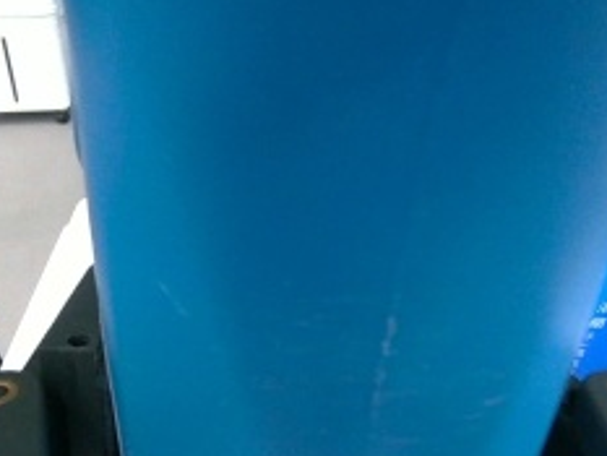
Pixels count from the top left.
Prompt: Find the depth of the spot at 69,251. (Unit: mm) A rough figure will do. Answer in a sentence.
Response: The spot at 69,251 sits about 436 millimeters away.

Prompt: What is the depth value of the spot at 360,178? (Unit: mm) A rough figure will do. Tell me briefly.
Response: Approximately 46 millimeters.

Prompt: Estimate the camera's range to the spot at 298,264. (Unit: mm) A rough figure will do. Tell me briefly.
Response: Estimated at 49 millimeters.

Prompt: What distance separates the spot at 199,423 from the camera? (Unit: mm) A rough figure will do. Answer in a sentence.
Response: It's about 58 millimeters away.

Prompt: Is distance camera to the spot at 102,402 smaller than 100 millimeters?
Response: Yes.

